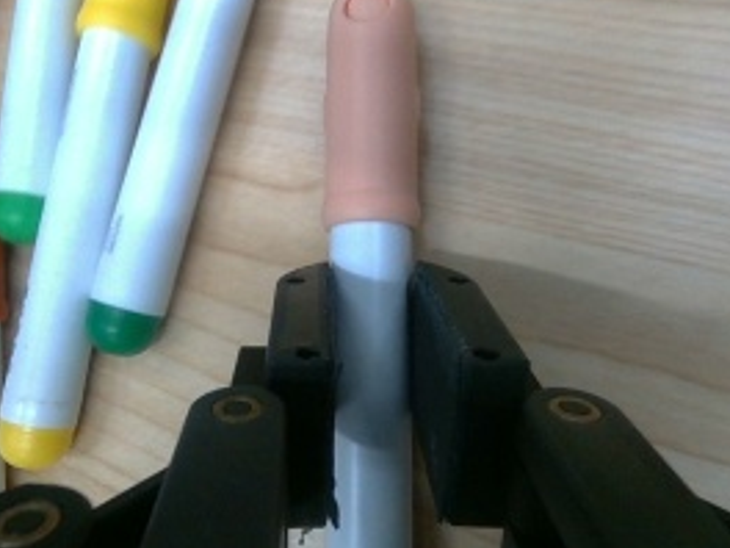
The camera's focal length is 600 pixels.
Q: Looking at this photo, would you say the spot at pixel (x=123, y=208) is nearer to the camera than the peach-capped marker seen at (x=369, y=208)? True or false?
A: false
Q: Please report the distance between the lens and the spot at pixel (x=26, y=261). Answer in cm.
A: 13.2 centimetres
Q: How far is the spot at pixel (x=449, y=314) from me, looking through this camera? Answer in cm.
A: 8.0 centimetres
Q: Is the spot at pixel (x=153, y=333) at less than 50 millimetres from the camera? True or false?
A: false
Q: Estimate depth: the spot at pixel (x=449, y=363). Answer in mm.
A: 75 millimetres
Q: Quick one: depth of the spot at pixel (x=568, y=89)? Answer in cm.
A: 11.6 centimetres
